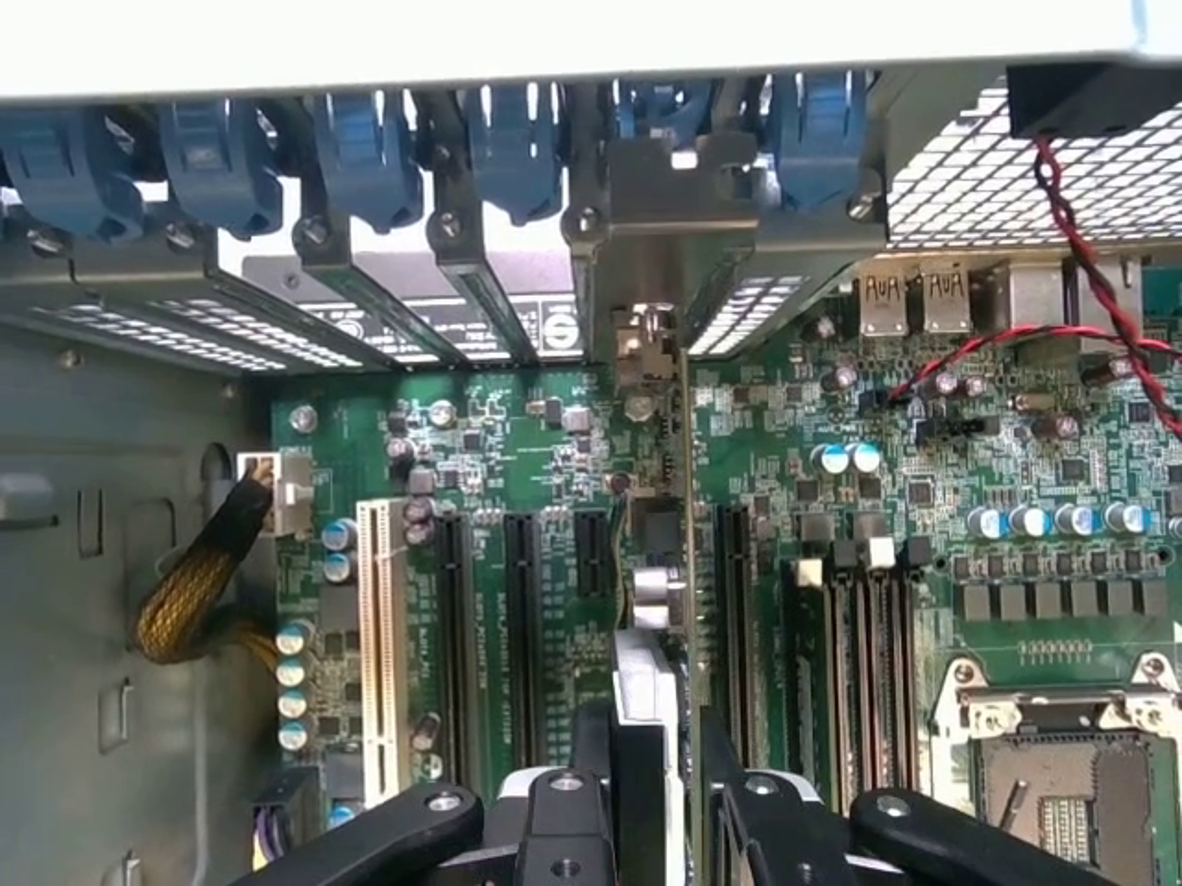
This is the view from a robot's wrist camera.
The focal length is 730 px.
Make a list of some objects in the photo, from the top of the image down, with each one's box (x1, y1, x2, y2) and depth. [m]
- blue plastic latch: [768, 70, 866, 210]; 0.093 m
- blue plastic latch: [617, 81, 713, 150]; 0.098 m
- blue plastic latch: [464, 83, 561, 225]; 0.094 m
- blue plastic latch: [314, 90, 423, 233]; 0.096 m
- blue plastic latch: [157, 100, 283, 240]; 0.095 m
- blue plastic latch: [0, 107, 144, 244]; 0.095 m
- cylindrical capacitor: [820, 364, 859, 393]; 0.205 m
- cylindrical capacitor: [1031, 413, 1080, 441]; 0.208 m
- cylindrical capacitor: [846, 441, 881, 474]; 0.209 m
- cylindrical capacitor: [811, 443, 850, 476]; 0.210 m
- black yellow cable bundle: [133, 460, 277, 670]; 0.149 m
- cylindrical capacitor: [1104, 502, 1149, 535]; 0.209 m
- cylindrical capacitor: [1055, 504, 1095, 537]; 0.210 m
- black memory slot: [715, 504, 757, 764]; 0.208 m
- cylindrical capacitor: [966, 506, 1003, 541]; 0.210 m
- cylindrical capacitor: [1008, 506, 1051, 537]; 0.209 m
- black memory slot: [502, 513, 547, 768]; 0.211 m
- cylindrical capacitor: [321, 519, 356, 552]; 0.210 m
- cylindrical capacitor: [277, 690, 308, 720]; 0.208 m
- cylindrical capacitor: [410, 712, 441, 753]; 0.208 m

